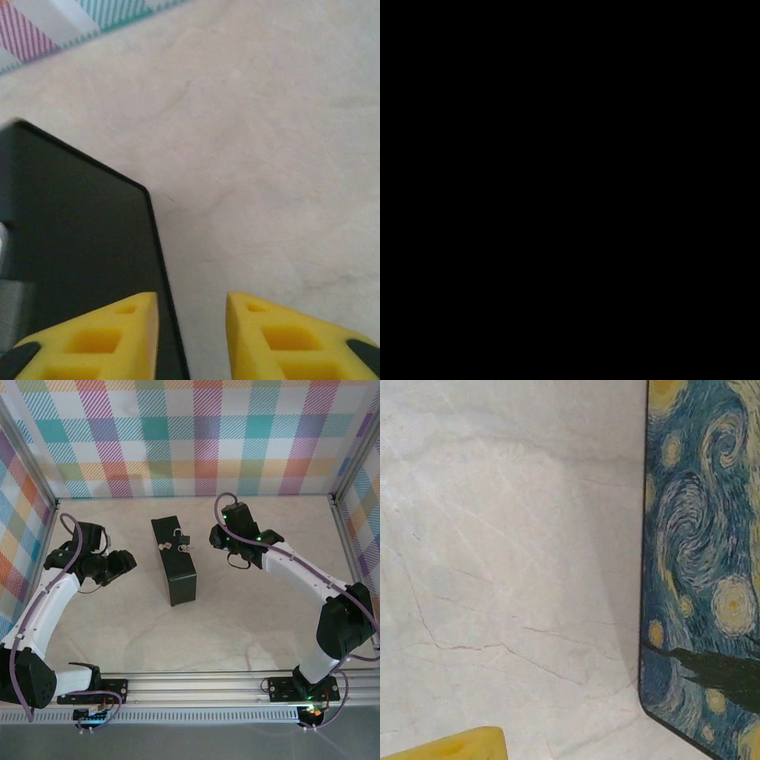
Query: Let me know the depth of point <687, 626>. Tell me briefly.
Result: Judging by eye, point <687, 626> is 9.4 inches from the camera.
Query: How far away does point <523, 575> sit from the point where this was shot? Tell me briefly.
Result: Point <523, 575> appears at a camera distance of 10.3 inches.
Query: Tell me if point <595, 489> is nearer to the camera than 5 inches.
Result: No
